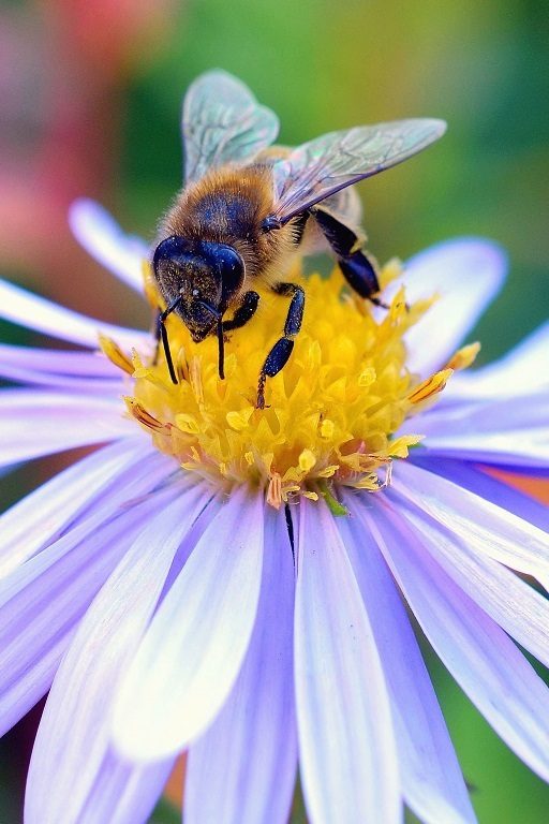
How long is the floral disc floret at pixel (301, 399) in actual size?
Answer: 1.2 cm
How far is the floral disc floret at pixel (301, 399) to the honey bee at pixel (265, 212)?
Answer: 0.7 cm
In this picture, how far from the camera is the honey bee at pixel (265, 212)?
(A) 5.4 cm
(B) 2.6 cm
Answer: A
